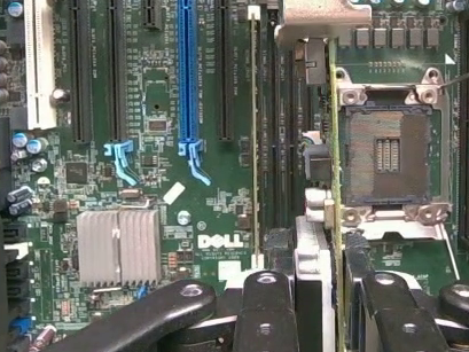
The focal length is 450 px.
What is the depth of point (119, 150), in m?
0.249
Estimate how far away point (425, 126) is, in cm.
27.0
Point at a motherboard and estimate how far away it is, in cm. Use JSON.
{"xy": [155, 172], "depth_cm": 26.4}
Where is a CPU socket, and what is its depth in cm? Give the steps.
Location: (384, 149)
Edge pixels: (393, 85), (396, 233)
Size in pixels = √((396 - 393)² + (233 - 85)²) = 148 px
Physical size ≈ 8.6 cm
Depth = focal length × physical size / size in pixels = 450 × 8.6 / 148 = 26.1 cm
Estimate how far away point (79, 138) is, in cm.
25.4
